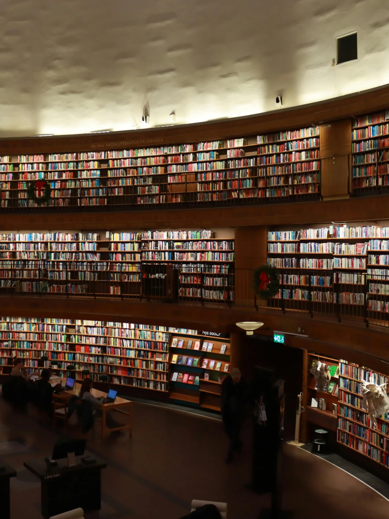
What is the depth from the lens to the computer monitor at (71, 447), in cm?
630.9
